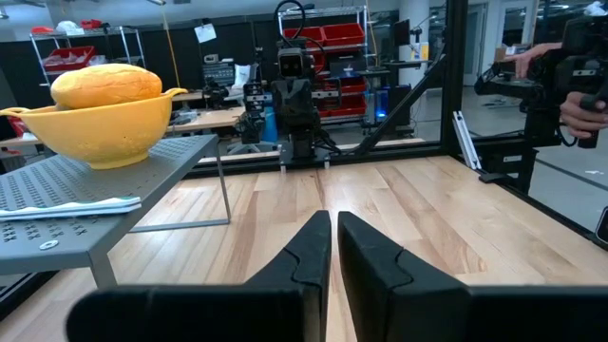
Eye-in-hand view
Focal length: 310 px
The camera sees the point at [228, 179] at a depth of 744 millimeters.
Of the two, the point at [95, 217] and the point at [546, 218], the farther is the point at [546, 218].
A straight line from the point at [228, 179] to the point at [546, 218] would be 622 millimeters long.
